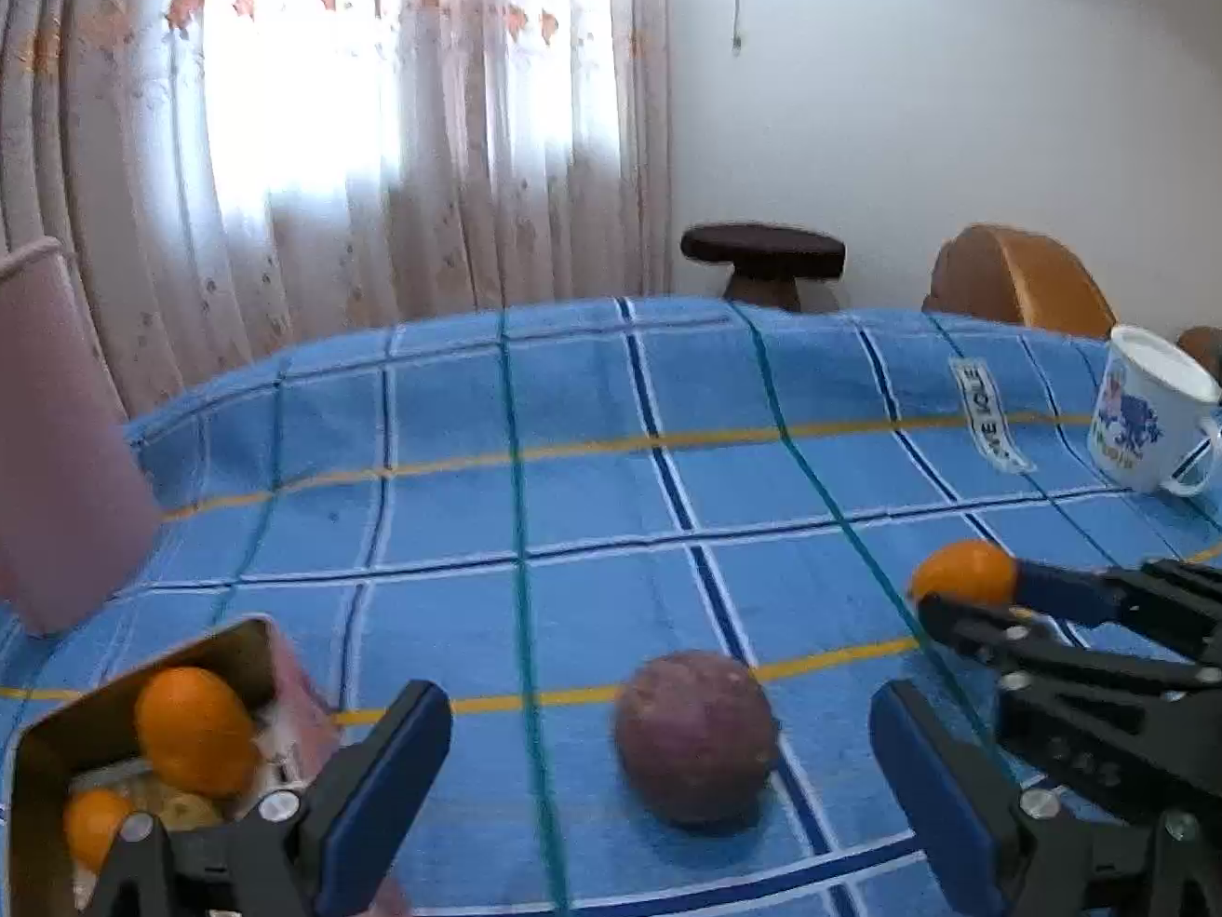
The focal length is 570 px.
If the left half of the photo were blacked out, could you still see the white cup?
yes
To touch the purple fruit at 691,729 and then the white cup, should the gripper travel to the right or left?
right
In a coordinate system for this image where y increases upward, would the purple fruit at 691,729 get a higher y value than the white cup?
no
